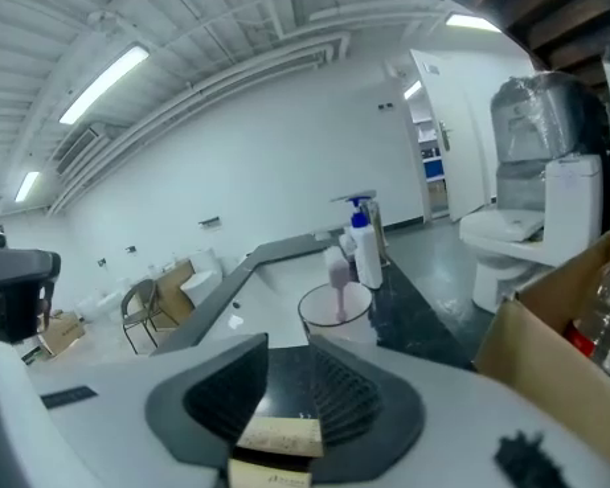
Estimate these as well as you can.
Which of pixel (425, 216) and pixel (453, 245) is the camera farther from?

Pixel (425, 216) is further away.

Pixel (263, 109) vs pixel (246, 242), which is nearer the lens?

Pixel (263, 109).

In this photo, does pixel (368, 85) lie less than 420 centimetres from the point the shot was taken from?

Yes.

What distance is pixel (408, 266) from the camera at?

154 centimetres.

What's the range from the camera to pixel (160, 119)?

That's 189 centimetres.

